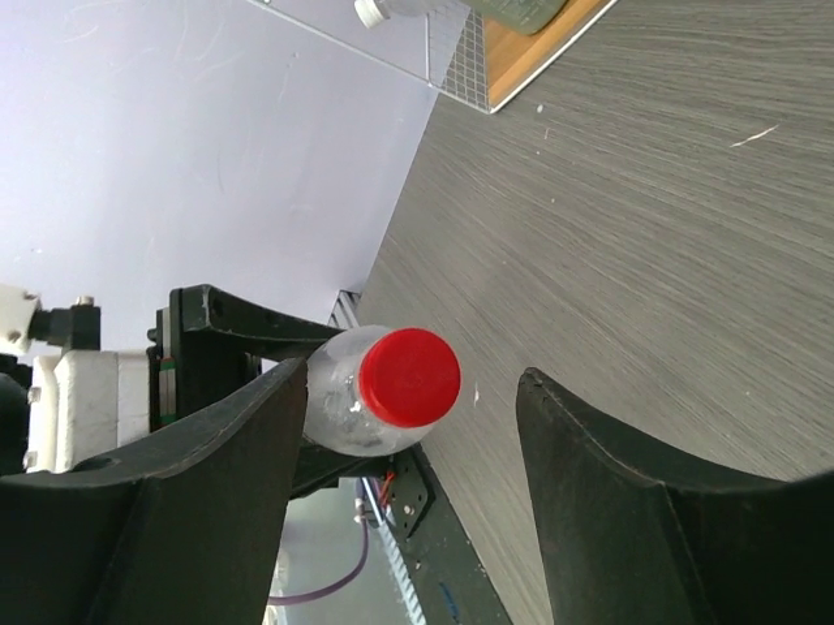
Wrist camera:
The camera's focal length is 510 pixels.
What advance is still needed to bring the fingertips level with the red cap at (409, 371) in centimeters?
~0.5 cm
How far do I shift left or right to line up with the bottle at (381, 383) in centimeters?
Left by 0.9 cm
